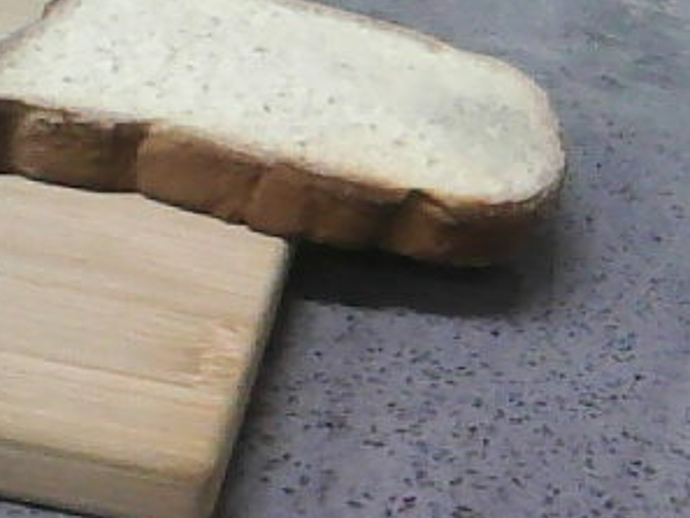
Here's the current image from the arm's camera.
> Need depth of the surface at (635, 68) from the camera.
466 mm
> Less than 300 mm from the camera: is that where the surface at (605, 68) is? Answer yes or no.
no
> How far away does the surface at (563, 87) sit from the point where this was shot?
430 mm
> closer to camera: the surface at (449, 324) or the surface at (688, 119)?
the surface at (449, 324)
